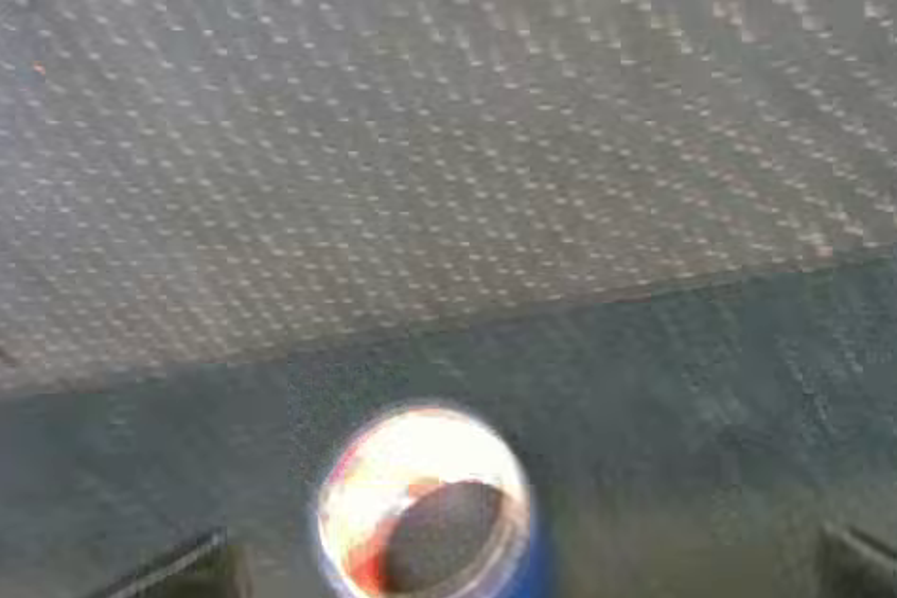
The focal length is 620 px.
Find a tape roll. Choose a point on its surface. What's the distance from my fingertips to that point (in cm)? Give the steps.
Where the fingertips would meet: pixel (528, 537), depth ≈ 9.9 cm
Tape roll: pixel (426, 466), depth ≈ 30.6 cm
Forward = object depth - fingertip depth = 30.6 - 9.9 = 20.7 cm
Right of the fingertips ≈ -4.9 cm
Down from the fingertips ≈ 2.8 cm
Straight-line distance = √(forward² + right² + down²) = √(20.7² + (-4.9)² + 2.8²) = 21.5 cm
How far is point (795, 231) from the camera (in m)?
0.343
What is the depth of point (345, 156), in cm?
30.3
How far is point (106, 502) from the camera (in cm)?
34.8
